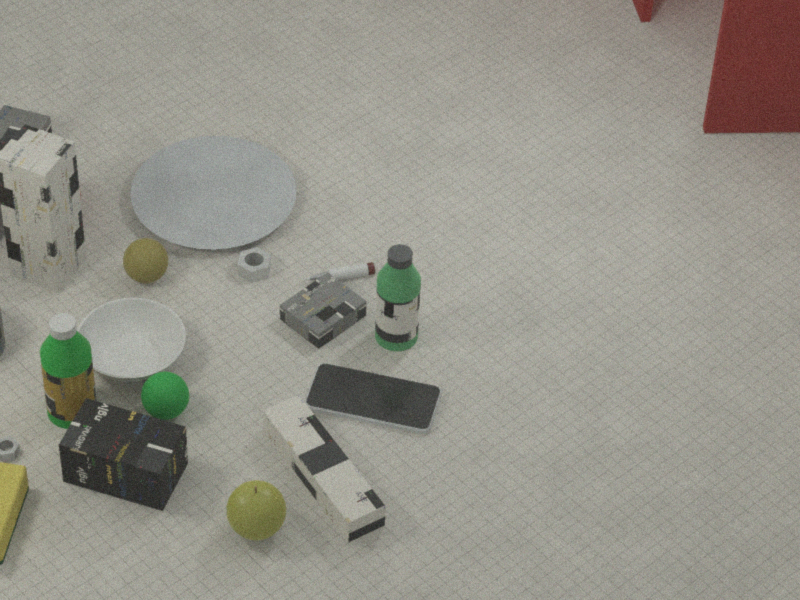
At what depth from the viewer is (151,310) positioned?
2712 millimetres

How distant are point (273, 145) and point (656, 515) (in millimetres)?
771

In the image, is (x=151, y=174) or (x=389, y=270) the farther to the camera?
(x=151, y=174)

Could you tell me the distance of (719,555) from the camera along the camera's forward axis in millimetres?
2513

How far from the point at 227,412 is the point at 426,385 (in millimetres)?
240

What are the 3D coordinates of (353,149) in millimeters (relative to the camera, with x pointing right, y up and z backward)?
(-62, 201, -2967)

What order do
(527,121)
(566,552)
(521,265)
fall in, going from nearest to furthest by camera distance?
1. (566,552)
2. (521,265)
3. (527,121)

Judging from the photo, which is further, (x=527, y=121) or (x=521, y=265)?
(x=527, y=121)

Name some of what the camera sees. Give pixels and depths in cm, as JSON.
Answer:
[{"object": "box", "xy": [41, 208], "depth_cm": 266.4}, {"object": "nut", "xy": [254, 271], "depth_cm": 277.5}]

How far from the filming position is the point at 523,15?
3176mm

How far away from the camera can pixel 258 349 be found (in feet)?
8.89

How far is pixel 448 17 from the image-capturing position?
316.7 centimetres

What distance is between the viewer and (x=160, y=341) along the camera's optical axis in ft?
8.87

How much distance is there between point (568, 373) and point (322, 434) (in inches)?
12.90

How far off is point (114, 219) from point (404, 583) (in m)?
0.68

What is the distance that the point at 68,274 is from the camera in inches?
109.17

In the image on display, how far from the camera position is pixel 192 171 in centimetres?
292.1

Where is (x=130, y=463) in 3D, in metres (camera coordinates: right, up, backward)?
(-0.302, -0.183, -2.492)
